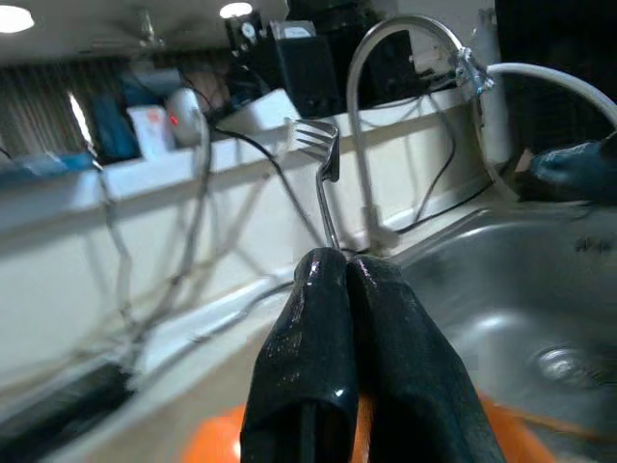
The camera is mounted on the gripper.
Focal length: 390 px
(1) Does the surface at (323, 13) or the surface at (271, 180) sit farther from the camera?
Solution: the surface at (323, 13)
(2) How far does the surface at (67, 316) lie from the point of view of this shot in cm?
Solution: ~43.2 cm
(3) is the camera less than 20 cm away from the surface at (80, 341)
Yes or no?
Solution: no
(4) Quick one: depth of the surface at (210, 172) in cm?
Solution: ~49.3 cm
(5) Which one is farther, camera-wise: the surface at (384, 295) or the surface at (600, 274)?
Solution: the surface at (600, 274)
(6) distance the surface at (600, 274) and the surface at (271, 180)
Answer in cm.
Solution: ~51.7 cm
